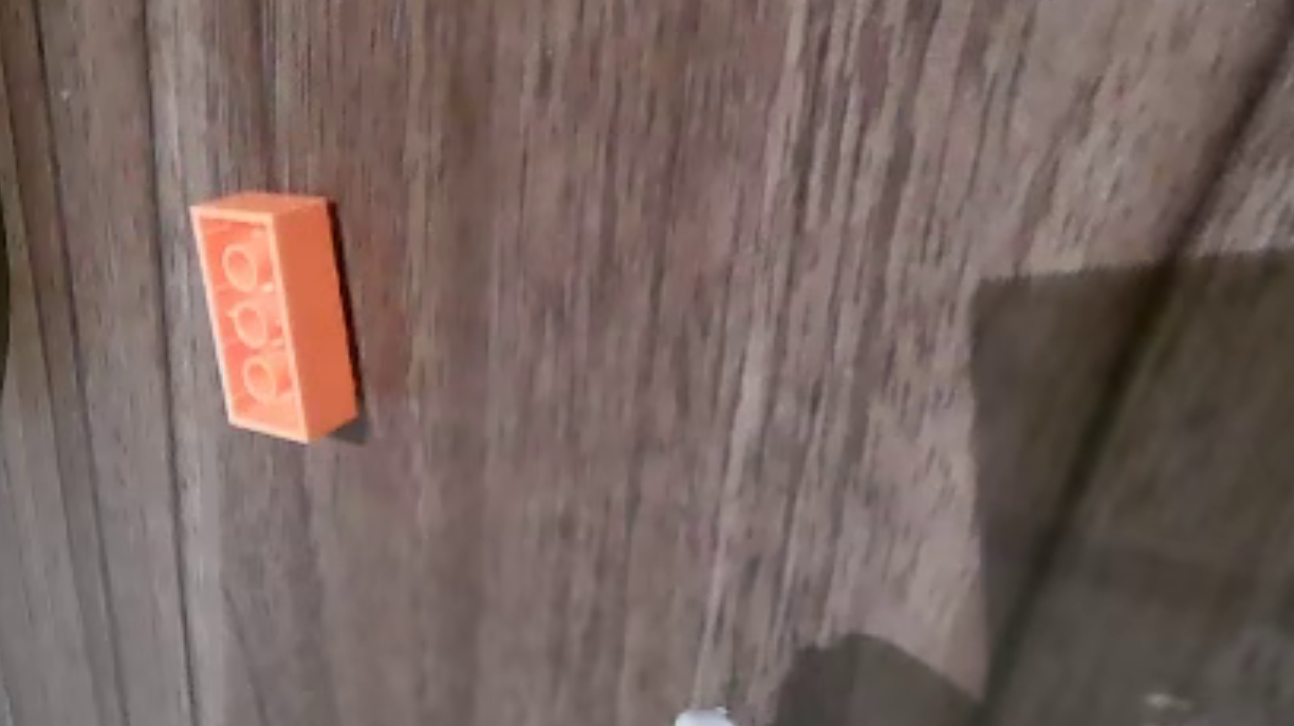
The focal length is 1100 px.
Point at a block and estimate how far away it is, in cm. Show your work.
Pixel: (271, 315)
Edge pixels: (260, 195), (293, 440)
Size in pixels = sqrt((293 - 260)^2 + (440 - 195)^2) = 247 px
Actual size ≈ 3.7 cm
Distance = focal length * actual size / size in pixels = 1100 * 3.7 / 247 = 16.5 cm
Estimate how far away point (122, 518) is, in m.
0.230
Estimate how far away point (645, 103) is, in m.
0.126
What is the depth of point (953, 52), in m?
0.106
